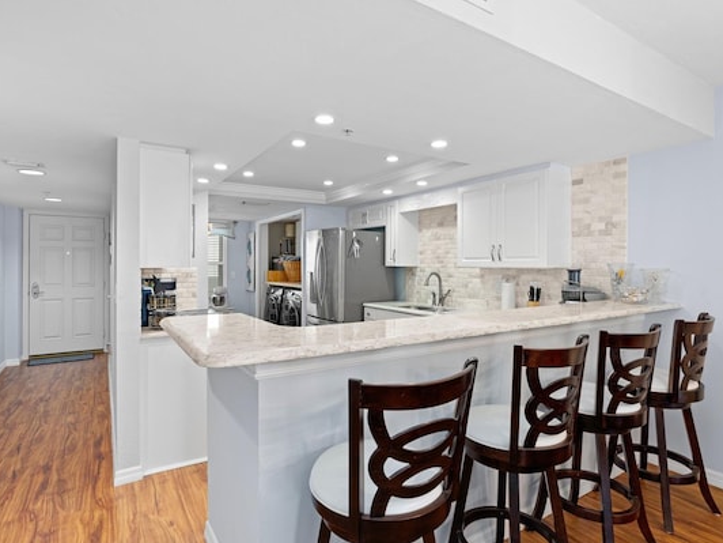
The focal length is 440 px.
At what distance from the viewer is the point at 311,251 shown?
5.76 meters

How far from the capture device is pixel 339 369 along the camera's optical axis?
168cm

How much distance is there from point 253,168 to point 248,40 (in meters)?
2.78

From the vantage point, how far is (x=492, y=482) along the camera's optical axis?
2.19 meters

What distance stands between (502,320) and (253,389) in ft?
3.89

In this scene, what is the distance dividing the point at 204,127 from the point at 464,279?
3.11 meters

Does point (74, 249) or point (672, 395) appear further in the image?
point (74, 249)

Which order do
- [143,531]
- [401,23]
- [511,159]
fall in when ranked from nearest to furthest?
[401,23] < [143,531] < [511,159]

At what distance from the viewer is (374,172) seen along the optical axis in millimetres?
4510

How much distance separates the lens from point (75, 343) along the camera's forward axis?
6474 mm

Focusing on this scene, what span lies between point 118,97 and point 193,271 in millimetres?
2232

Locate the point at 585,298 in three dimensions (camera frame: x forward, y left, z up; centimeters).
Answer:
(325, -160, -19)

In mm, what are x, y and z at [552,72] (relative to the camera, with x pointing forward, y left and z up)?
(1834, -780, 813)

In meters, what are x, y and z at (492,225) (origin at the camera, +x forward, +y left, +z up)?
(3.93, -1.15, 0.41)

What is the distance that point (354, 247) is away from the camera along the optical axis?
5337 mm

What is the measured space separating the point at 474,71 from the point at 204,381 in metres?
2.58

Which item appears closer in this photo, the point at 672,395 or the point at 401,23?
the point at 401,23

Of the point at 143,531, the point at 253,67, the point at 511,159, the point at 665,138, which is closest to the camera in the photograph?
the point at 253,67

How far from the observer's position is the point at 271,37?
4.95ft

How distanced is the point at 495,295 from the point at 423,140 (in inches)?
82.9

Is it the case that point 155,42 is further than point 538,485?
No

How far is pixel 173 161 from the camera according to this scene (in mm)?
2921

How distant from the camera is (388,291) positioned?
5.66 metres
